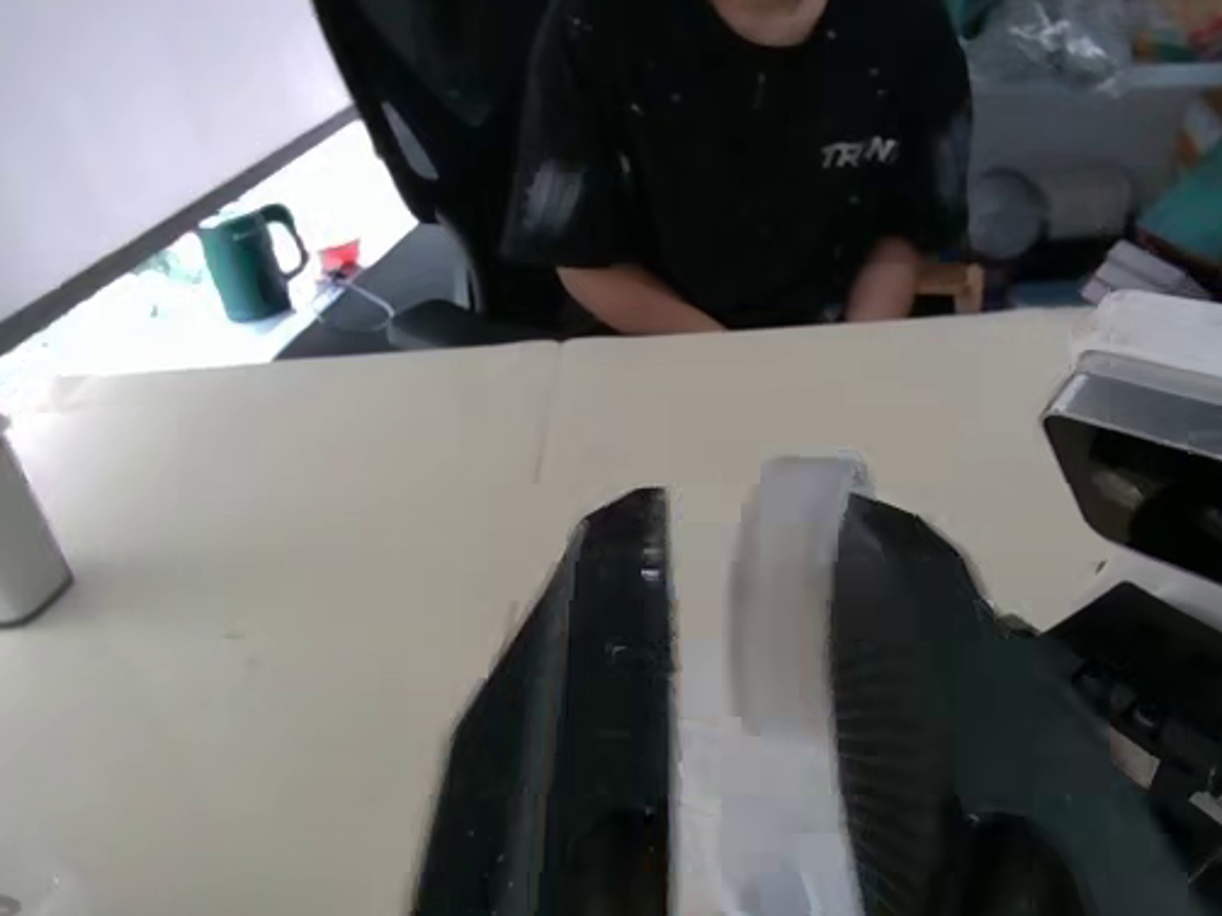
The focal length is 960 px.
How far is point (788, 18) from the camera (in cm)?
88.7
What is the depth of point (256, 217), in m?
1.47
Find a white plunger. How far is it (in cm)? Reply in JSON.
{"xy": [790, 589], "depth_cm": 9.6}
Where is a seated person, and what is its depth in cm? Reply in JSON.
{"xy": [766, 108], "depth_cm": 92.7}
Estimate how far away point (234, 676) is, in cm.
41.7
